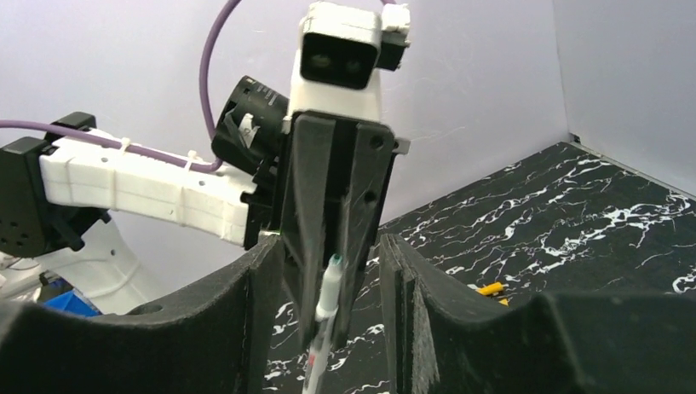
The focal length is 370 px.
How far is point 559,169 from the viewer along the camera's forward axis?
0.692 m

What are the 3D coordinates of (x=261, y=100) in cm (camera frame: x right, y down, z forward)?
(-6.7, -7.6, 29.0)

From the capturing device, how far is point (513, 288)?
51.8cm

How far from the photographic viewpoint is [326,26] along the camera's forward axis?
0.191m

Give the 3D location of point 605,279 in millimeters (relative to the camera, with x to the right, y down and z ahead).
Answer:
(336, 107, 475)

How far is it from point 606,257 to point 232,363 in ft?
1.856

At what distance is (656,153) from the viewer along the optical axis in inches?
22.92

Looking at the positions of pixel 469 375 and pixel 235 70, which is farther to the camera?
pixel 235 70

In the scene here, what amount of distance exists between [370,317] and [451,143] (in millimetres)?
390

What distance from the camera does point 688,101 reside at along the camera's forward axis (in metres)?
0.503

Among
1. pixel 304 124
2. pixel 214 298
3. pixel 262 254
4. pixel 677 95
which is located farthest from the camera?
pixel 677 95

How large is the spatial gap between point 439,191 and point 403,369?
2.286 feet

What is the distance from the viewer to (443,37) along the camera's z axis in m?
0.660

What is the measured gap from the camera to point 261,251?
12.1 centimetres

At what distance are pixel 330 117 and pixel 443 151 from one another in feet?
1.923

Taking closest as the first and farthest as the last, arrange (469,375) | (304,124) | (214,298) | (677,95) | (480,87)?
(469,375)
(214,298)
(304,124)
(677,95)
(480,87)

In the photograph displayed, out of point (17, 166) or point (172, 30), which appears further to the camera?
point (172, 30)

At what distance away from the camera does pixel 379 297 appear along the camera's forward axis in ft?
1.988

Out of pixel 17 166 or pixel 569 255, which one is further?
pixel 569 255

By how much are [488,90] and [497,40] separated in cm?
9.1

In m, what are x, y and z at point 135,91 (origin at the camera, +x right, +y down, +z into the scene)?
(-0.357, -0.177, 0.620)

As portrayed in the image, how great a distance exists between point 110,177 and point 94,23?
0.393 m

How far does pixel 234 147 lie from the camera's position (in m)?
0.305
